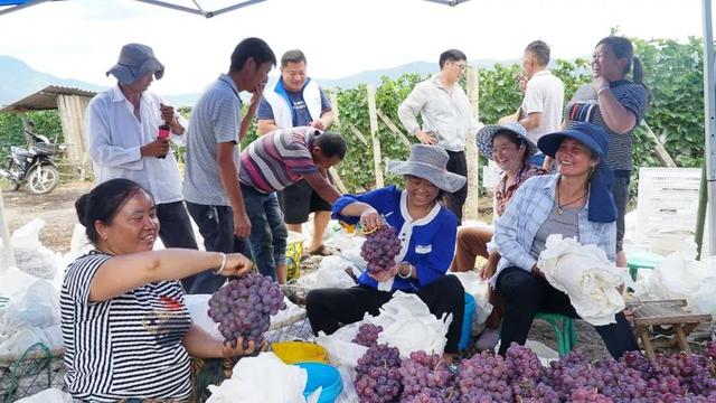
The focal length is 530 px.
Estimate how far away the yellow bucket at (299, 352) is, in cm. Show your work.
Endpoints: (274, 353), (325, 350)
True span ≈ 25.4 cm
Apparent span = √((325 − 274)² + (353 − 350)²) = 51 px
Distance from the camera = focal length × true span ÷ apparent span = 530 × 25.4 ÷ 51 = 264.0 cm
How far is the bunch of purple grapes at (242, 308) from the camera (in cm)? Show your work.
Endpoints: (208, 307), (286, 307)
True span ≈ 29.4 cm
Apparent span = 286 − 208 = 78 px
Distance from the camera = focal length × true span ÷ apparent span = 530 × 29.4 ÷ 78 = 199.8 cm
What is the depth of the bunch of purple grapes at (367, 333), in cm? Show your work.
Endpoints: (371, 323), (363, 345)
True span ≈ 11.3 cm
Apparent span = √((371 − 363)² + (345 − 323)²) = 23 px
Distance from the camera = focal length × true span ÷ apparent span = 530 × 11.3 ÷ 23 = 260.4 cm
